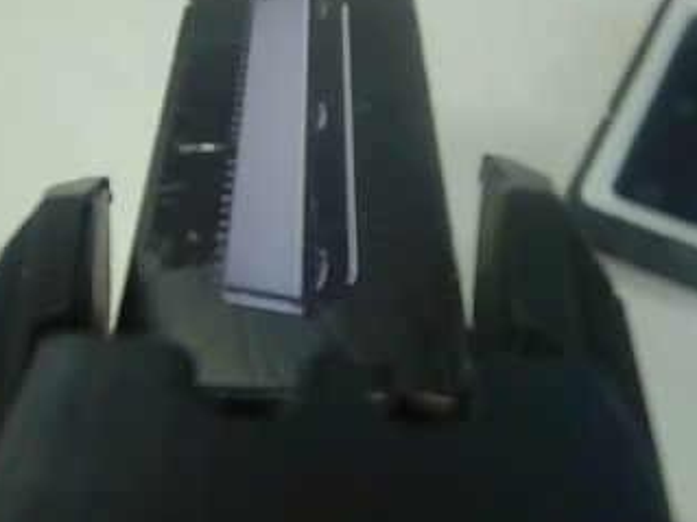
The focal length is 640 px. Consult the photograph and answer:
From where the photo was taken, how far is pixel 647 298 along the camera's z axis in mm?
200

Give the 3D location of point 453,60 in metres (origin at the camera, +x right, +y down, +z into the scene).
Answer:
(0.040, -0.078, 0.251)

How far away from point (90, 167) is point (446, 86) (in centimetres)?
13.8

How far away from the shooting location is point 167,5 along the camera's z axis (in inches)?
10.94

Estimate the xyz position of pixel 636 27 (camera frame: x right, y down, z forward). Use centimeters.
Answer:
(10.9, -8.9, 25.4)

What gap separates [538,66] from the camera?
0.809ft

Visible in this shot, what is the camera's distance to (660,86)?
213mm

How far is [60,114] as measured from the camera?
25.0 centimetres

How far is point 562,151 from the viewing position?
0.745 feet

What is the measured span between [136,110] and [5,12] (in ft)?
0.335

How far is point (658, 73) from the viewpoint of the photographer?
0.216 metres

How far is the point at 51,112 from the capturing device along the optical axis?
0.822 feet

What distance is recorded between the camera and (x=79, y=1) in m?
0.284

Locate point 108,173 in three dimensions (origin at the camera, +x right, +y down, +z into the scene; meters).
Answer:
(-0.090, -0.033, 0.233)

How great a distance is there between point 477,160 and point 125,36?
161 millimetres
